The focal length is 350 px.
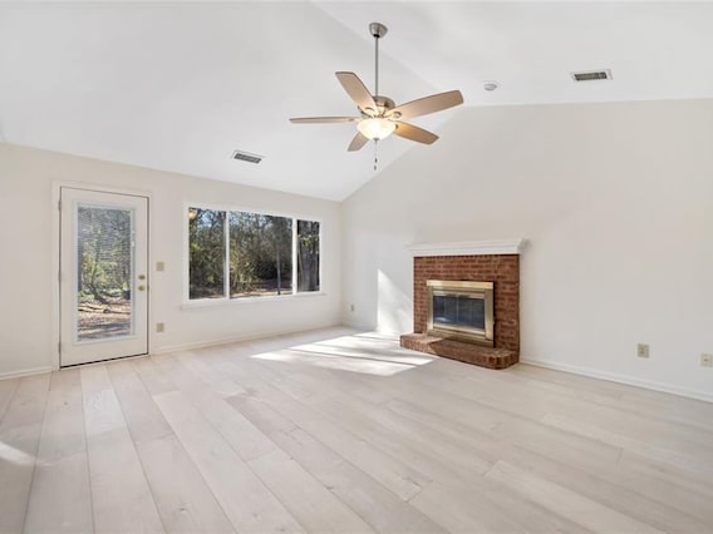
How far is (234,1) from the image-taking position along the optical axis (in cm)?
259

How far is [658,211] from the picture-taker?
306 centimetres

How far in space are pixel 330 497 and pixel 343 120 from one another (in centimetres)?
255

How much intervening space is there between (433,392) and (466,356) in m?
1.05

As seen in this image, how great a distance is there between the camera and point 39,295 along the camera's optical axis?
3.82 metres

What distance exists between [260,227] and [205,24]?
314cm

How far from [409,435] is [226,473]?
114 centimetres

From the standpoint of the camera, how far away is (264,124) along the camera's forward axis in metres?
4.03

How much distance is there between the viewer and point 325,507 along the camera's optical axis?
5.47 feet

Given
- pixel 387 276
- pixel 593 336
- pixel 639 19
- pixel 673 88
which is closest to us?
pixel 639 19

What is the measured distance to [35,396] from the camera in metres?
3.16

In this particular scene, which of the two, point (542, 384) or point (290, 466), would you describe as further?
point (542, 384)

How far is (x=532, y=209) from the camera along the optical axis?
3.88 m

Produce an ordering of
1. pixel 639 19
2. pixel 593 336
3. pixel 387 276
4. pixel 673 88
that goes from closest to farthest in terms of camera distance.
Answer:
pixel 639 19, pixel 673 88, pixel 593 336, pixel 387 276

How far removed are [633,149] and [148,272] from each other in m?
5.52

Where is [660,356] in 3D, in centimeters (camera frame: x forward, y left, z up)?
(305, -280, -82)

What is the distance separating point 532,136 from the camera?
383 cm

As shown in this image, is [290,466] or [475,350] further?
[475,350]

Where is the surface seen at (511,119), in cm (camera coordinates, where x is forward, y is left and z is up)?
(397, -182, 173)

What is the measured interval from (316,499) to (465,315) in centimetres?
321

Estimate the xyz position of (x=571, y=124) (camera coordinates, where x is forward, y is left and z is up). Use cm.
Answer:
(355, -228, 151)

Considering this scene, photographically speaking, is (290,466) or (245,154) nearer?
(290,466)

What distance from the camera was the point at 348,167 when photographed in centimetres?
532
